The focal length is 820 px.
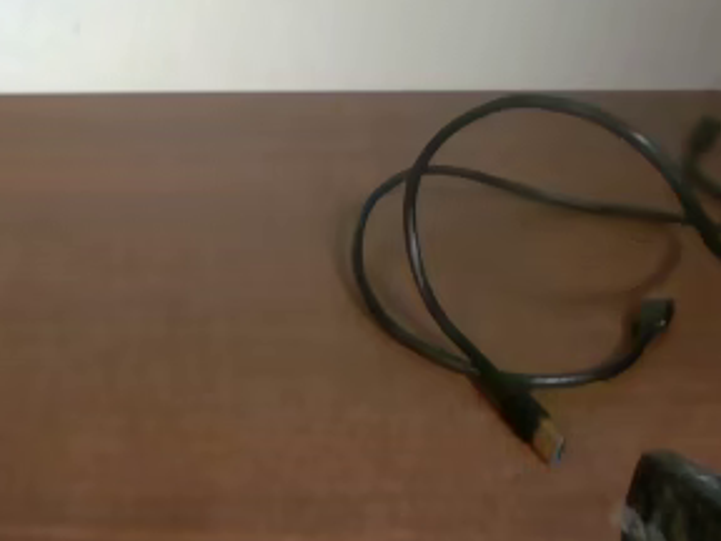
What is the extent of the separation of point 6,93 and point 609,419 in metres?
0.468

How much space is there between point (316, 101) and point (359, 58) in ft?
0.150

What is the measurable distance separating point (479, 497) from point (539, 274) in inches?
6.14

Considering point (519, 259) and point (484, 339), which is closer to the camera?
point (484, 339)

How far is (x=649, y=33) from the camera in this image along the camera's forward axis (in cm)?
63.2

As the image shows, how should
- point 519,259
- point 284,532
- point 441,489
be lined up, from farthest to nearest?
1. point 519,259
2. point 441,489
3. point 284,532

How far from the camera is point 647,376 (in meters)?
0.380

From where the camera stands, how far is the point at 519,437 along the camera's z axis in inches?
13.50

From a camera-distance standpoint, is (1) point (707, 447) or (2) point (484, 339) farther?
(2) point (484, 339)

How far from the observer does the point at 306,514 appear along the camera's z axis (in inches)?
11.77

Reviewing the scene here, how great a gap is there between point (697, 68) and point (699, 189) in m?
0.171

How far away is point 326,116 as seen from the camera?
0.581 m

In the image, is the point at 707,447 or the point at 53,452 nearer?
the point at 53,452

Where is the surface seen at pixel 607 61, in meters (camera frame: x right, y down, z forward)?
(0.184, -0.160, 0.640)

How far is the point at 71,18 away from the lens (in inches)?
21.65

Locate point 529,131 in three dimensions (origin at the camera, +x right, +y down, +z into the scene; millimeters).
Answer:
(115, -98, 583)

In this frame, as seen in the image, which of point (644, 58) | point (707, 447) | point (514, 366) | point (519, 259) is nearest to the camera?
point (707, 447)

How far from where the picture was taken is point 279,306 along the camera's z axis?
1.300 ft

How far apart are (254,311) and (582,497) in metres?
0.161

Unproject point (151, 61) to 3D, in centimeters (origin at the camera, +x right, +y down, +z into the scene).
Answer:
(-15.5, -15.5, 57.9)

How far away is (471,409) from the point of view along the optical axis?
35.2 cm

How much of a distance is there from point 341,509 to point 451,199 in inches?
9.49

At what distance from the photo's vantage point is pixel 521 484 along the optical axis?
322 mm
